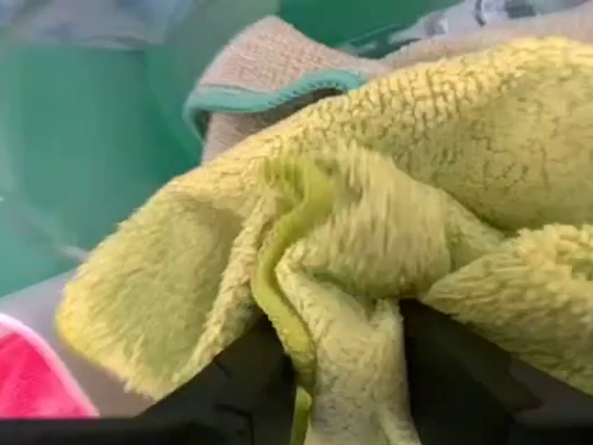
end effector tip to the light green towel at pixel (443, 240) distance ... 0.033 m
